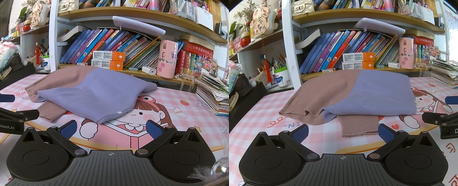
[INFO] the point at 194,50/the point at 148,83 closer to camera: the point at 148,83
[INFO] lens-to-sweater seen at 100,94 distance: 30.8 cm
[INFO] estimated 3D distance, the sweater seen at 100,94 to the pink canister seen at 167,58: 31.5 cm
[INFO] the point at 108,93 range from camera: 30.9 cm
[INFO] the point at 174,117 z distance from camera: 23.9 cm
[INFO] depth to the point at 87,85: 34.9 cm
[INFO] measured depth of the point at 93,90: 33.0 cm
